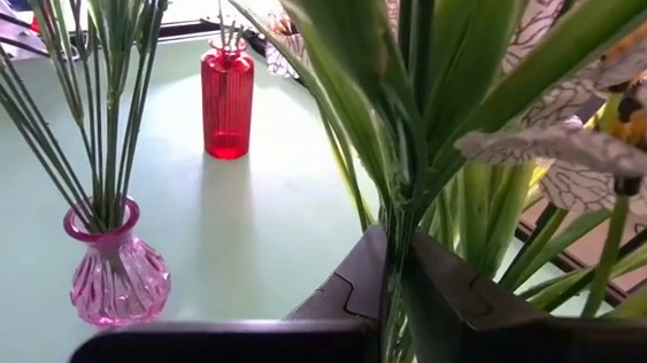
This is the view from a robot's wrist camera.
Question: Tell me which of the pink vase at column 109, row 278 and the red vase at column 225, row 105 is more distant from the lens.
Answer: The red vase

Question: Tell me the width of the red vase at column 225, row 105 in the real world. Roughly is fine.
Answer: Roughly 5cm

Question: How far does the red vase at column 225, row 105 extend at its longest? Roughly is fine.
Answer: Roughly 13cm

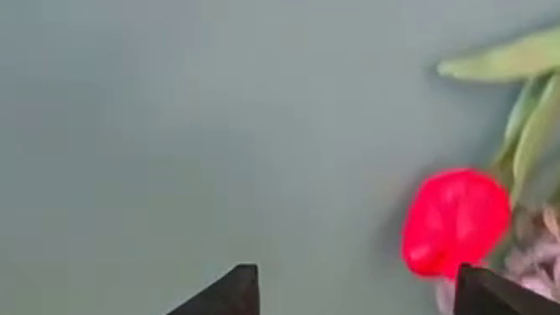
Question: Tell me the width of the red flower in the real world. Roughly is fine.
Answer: Roughly 3cm

